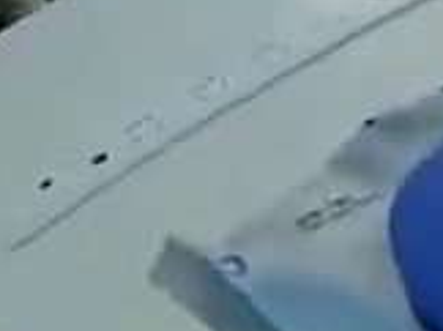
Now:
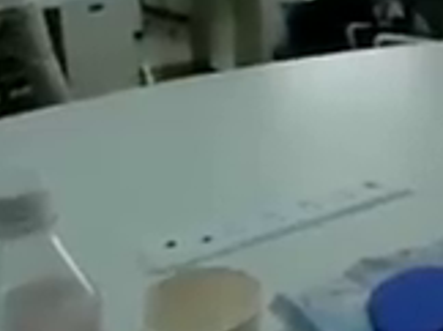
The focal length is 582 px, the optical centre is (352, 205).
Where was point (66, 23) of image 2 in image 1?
out of view
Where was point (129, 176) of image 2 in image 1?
[30, 96]
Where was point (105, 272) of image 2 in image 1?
out of view
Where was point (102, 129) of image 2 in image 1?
[21, 49]
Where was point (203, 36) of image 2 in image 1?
out of view
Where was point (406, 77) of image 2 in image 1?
out of view
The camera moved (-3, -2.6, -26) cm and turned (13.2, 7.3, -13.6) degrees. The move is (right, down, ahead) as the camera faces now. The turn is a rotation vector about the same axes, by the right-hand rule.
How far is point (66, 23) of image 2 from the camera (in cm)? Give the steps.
Match in image 1: out of view, so can't triangulate
Depth by eye ≈ 259.2 cm
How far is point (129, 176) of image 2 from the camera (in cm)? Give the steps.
Match in image 1: (30, 96)
Lens distortion: too large to triangulate
Depth by eye ≈ 65.1 cm
